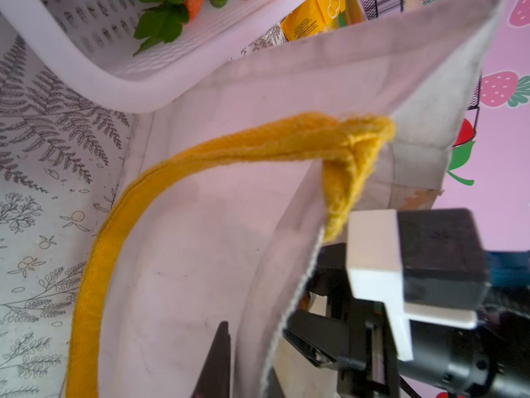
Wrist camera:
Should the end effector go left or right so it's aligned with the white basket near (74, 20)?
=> left
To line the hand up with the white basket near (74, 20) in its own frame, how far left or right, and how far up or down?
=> left by 122 mm, then up by 122 mm
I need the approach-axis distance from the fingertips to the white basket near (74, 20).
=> 154 mm
